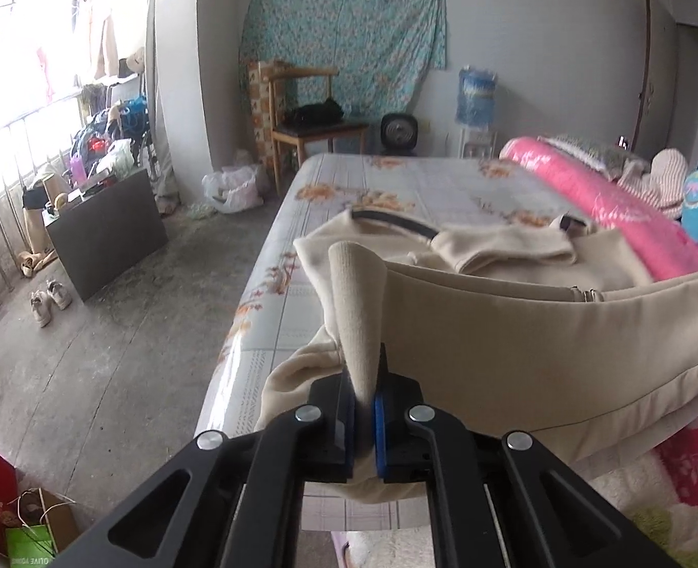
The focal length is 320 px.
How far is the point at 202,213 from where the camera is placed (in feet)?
5.171

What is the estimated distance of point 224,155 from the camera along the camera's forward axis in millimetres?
1673

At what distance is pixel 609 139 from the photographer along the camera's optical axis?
5.831 ft

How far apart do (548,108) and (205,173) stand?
7.895 ft

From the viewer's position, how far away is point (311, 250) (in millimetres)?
384

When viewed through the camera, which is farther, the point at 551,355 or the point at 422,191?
the point at 422,191

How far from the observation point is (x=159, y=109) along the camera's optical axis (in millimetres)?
1402

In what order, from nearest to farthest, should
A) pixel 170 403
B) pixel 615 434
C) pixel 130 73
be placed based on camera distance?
pixel 615 434
pixel 170 403
pixel 130 73

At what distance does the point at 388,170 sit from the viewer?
0.680 metres

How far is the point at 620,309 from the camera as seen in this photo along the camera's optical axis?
0.173m

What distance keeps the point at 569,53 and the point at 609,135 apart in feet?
2.614

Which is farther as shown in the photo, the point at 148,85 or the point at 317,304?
the point at 148,85

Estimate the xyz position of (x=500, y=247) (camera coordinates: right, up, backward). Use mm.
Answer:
(187, 44, -357)

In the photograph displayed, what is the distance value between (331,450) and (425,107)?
88.60 inches

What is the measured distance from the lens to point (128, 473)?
21.94 inches

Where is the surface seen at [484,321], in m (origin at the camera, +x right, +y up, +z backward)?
(0.069, -0.019, -0.151)

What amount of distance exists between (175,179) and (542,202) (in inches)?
73.65

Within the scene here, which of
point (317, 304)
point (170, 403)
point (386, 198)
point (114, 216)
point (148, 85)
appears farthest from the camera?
point (148, 85)

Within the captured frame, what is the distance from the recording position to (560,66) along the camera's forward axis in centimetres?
152.0

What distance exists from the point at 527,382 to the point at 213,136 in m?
1.863

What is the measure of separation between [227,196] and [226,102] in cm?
65.1

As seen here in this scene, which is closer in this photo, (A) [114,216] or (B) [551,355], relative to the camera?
(B) [551,355]

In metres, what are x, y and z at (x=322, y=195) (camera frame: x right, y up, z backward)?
(-0.050, 0.160, -0.558)
